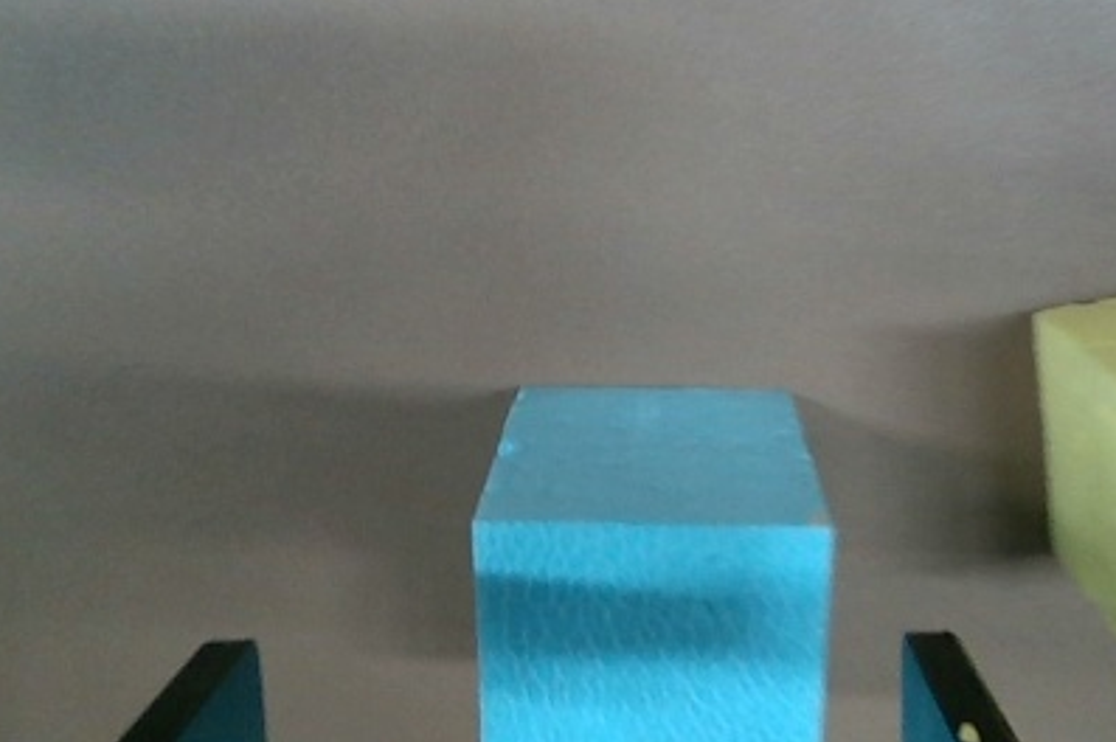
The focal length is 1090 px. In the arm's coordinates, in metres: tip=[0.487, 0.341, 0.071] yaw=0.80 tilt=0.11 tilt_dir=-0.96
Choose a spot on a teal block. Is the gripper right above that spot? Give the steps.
Teal block: at (653, 524)
Going straight down, the gripper lands at: (591, 598)
Error right in the picture ~ 0.010 m
Error up in the picture ~ 0.013 m
Picture right, in the arm's axes = (cos(yaw), sin(yaw)) = (cos(0.80), sin(0.80)) = (0.697, 0.717)
Picture up, in the arm's axes = (-sin(yaw), cos(yaw)) = (-0.717, 0.697)
Move = error right * picture right + error up * picture up = 0.010 * (0.697, 0.717) + 0.013 * (-0.717, 0.697) = (-0.002, 0.016) m
New position = tip + move = (0.487, 0.341) + (-0.002, 0.016) = (0.485, 0.357) m
Length of the move = sqrt((-0.002)**2 + 0.016**2) = 0.016 m
Lined up (within 0.02 m)? 0.016 < 0.02, so yes
